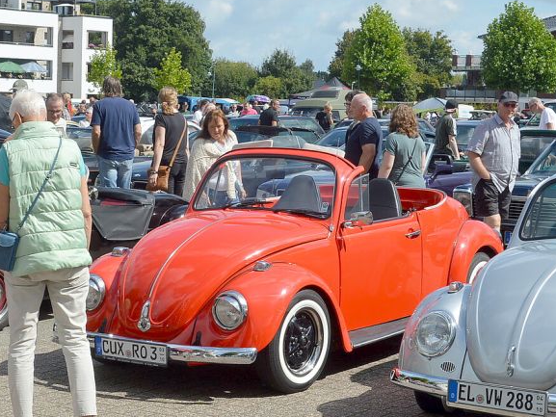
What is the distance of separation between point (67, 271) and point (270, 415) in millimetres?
1716

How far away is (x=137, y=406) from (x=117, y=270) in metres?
1.20

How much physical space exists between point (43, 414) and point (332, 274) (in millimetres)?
2333

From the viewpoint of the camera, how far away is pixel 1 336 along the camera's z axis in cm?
893

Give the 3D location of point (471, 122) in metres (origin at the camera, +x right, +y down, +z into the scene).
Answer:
(4.14, -1.84, 22.98)

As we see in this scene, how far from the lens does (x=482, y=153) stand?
463 inches

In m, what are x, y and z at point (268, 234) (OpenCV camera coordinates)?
(-0.07, 0.19, 7.63)

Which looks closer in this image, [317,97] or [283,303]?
[283,303]

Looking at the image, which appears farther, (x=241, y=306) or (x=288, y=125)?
(x=288, y=125)

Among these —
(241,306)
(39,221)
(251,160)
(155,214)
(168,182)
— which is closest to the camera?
(39,221)

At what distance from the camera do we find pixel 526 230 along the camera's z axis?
765 centimetres

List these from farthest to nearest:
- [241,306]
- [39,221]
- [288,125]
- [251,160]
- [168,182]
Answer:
1. [288,125]
2. [168,182]
3. [251,160]
4. [241,306]
5. [39,221]

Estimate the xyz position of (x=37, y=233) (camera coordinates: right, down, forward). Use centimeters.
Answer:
(-132, 14, 573)

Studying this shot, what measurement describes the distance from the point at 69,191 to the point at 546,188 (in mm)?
3598

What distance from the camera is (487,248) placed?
9558 millimetres

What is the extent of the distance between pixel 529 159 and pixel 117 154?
7360 mm

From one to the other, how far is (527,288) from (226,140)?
573 cm

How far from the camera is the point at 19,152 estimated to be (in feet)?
19.0

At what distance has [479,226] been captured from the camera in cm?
947

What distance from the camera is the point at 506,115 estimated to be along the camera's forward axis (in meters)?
11.7

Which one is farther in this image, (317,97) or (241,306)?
(317,97)

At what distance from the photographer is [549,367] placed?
5900 mm

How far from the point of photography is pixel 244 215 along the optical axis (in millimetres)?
8136
